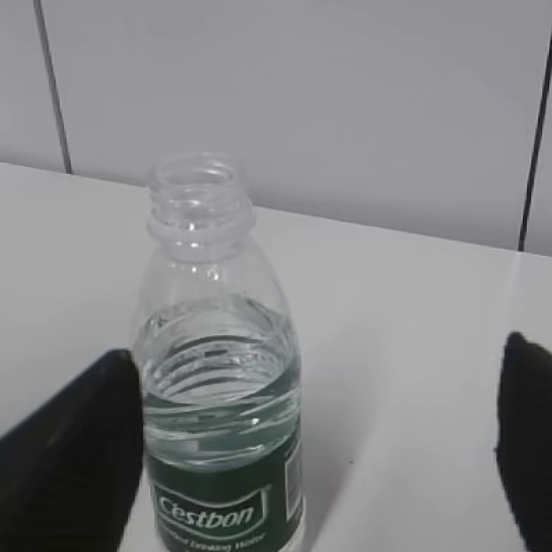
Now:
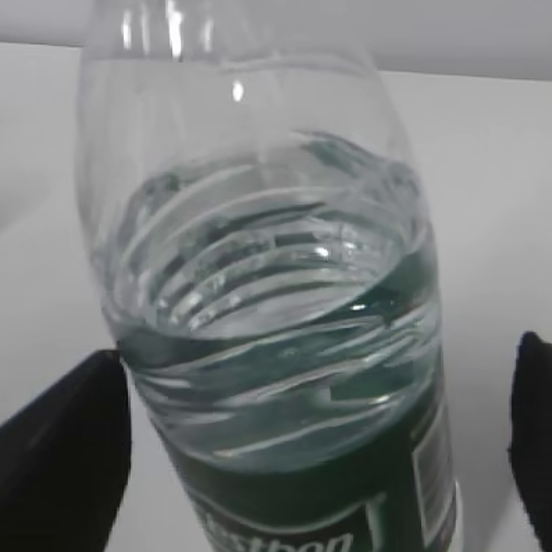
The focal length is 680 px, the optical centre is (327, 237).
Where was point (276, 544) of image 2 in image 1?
[213, 514]
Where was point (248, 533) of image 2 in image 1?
[197, 508]
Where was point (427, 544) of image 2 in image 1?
[288, 519]
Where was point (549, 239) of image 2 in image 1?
[364, 338]
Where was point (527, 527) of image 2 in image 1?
[344, 519]
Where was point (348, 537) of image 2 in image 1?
[250, 509]
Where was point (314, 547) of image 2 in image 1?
[233, 515]
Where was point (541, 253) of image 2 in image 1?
[359, 348]
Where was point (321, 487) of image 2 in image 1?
[239, 480]
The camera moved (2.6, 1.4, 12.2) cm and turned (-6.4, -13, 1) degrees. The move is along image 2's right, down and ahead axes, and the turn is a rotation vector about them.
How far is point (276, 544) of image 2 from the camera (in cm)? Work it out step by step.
In image 1: (213, 514)
Lens distortion: small
Corrected for the turn = (213, 514) rotated by (6.4, 13, -1) degrees = (374, 427)
Disparity in y = 427 - 544 = -117 px
Pixels from centre = 427 - 237 = 190 px
Depth = (focal length * move down - pixels from centre * move ahead) / disparity = (680 * 1.4 - 190 * 12.2) / (-117) = (952 - 2318) / (-117) = -1366 / (-117) = 11.7 cm
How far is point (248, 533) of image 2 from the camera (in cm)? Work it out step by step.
In image 1: (197, 508)
Lens distortion: small
Corrected for the turn = (197, 508) rotated by (6.4, 13, -1) degrees = (359, 420)
Disparity in y = 420 - 533 = -113 px
Pixels from centre = 420 - 237 = 183 px
Depth = (focal length * move down - pixels from centre * move ahead) / disparity = (680 * 1.4 - 183 * 12.2) / (-113) = (952 - 2232.6) / (-113) = -1280.6 / (-113) = 11.3 cm
